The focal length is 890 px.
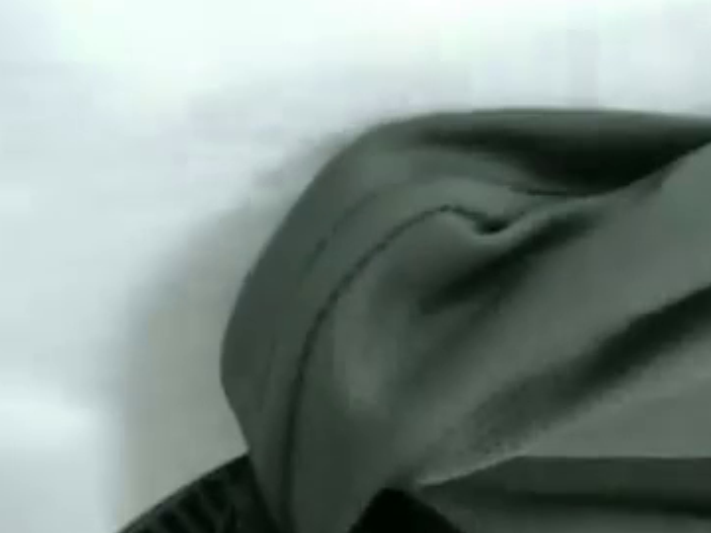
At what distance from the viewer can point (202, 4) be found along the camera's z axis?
103 millimetres

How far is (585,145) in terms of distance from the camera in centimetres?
11.0

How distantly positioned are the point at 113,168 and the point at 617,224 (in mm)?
62

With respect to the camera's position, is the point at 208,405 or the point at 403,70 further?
the point at 208,405

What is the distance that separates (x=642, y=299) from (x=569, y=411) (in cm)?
1.8

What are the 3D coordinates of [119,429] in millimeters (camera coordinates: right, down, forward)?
(-35, 24, 132)

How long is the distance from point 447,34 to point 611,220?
2.9 cm

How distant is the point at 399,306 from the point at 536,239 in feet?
0.06

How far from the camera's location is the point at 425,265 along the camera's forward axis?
110 mm

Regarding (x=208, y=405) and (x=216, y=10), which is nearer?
(x=216, y=10)

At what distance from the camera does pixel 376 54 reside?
10.8 centimetres

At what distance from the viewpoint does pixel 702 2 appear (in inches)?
4.28

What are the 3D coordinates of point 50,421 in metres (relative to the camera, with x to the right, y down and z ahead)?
(-0.045, 0.023, 0.130)

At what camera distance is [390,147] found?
4.35 inches

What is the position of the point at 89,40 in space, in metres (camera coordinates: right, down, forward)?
(-0.030, -0.025, 0.104)

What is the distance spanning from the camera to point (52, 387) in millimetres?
127

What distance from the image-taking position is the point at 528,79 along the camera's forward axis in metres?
0.11

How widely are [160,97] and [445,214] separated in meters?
0.04

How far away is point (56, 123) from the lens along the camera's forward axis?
0.11m
